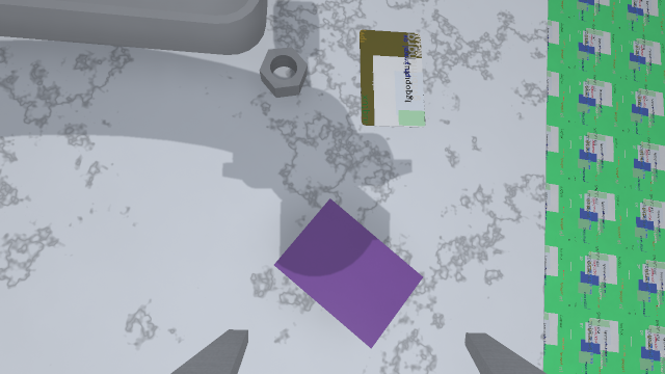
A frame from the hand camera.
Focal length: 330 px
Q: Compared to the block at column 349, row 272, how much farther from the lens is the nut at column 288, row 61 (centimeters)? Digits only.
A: 8.4
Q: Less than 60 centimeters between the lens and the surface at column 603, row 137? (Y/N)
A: N
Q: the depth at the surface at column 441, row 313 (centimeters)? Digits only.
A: 25.3
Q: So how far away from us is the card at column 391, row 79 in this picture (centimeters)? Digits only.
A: 28.1
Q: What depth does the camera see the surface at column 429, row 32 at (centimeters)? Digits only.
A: 29.4
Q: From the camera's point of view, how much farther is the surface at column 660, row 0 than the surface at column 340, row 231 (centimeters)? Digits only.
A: 97.5
